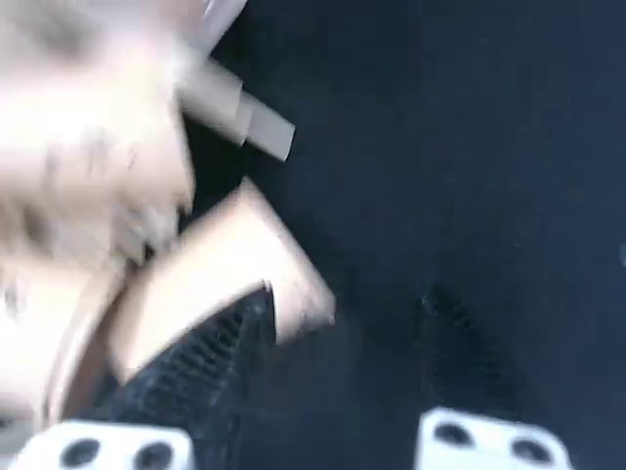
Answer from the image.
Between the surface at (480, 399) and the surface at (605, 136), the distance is 27.7 centimetres.
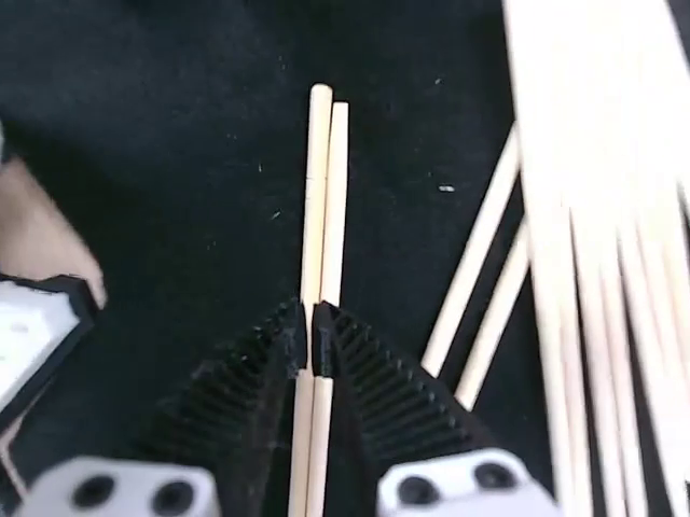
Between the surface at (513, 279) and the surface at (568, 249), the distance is 1.8 centimetres.
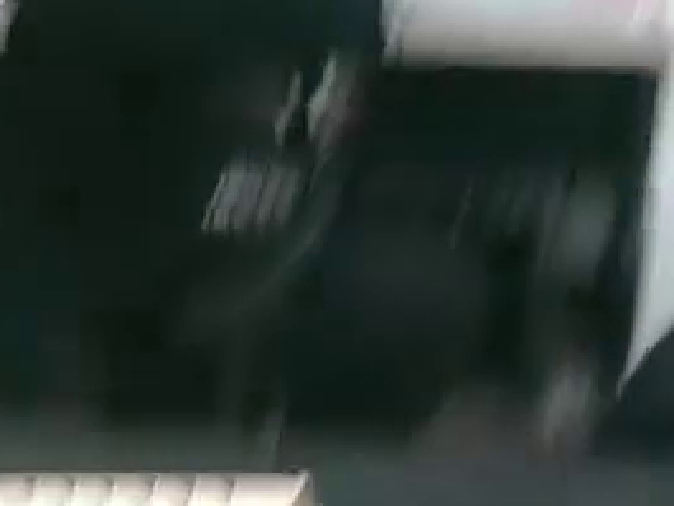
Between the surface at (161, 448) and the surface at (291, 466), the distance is 6.2 centimetres.
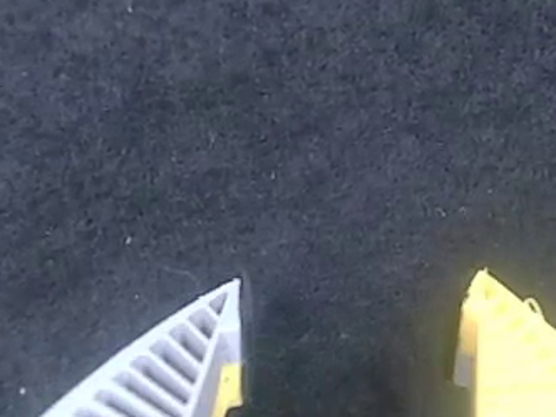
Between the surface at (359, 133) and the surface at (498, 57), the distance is 3.5 centimetres.
